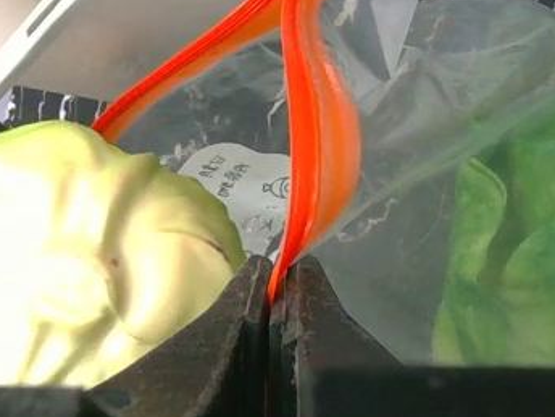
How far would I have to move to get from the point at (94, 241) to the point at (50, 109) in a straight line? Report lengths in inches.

20.9

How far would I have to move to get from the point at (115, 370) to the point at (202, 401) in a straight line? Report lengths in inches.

3.4

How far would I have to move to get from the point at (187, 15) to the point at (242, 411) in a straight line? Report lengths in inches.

16.7

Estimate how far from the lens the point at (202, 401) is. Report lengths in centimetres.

7.5

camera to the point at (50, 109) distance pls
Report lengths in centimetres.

65.2

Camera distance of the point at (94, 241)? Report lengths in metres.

0.159

